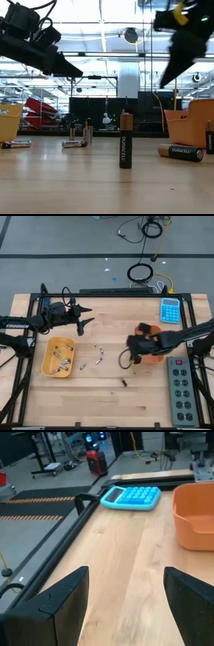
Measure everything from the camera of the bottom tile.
Determine whether the orange tray near [206, 538] is within 100 millimeters of the end-effector fingertips.
Answer:
Nope
